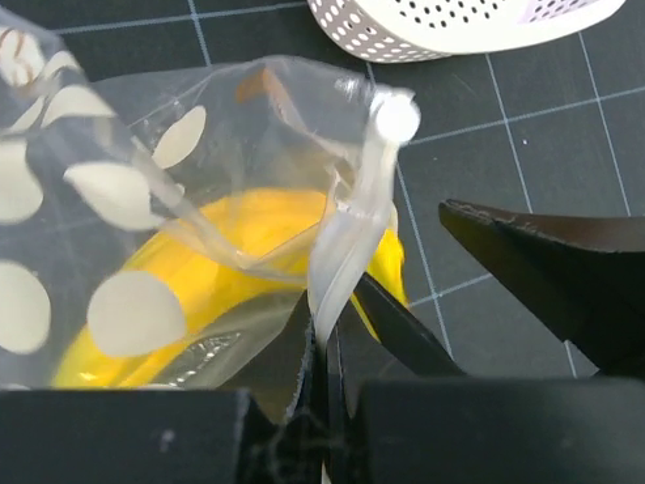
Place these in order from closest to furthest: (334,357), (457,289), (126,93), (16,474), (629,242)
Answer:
(16,474) → (334,357) → (629,242) → (126,93) → (457,289)

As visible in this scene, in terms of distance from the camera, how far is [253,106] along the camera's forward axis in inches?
10.09

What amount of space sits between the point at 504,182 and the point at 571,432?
38.1 cm

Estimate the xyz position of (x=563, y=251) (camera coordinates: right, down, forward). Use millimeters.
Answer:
(67, 3, 142)

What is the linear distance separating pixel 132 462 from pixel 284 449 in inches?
0.73

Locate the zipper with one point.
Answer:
(356, 206)

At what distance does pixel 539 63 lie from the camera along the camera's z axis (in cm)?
40.9

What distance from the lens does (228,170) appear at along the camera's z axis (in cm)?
24.8

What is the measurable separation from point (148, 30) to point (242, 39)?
5.6 cm

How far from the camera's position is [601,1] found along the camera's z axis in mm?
318

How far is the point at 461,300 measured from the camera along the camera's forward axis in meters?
0.366

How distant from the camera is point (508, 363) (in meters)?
0.375

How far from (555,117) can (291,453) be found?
0.427 m

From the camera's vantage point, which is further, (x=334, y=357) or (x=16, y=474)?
(x=334, y=357)

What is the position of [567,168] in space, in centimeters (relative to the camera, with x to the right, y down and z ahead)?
(19.9, -6.0, 41.0)

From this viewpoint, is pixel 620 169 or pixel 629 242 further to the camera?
pixel 620 169

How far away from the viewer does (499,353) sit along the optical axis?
37.3 cm

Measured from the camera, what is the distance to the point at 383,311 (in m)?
0.158
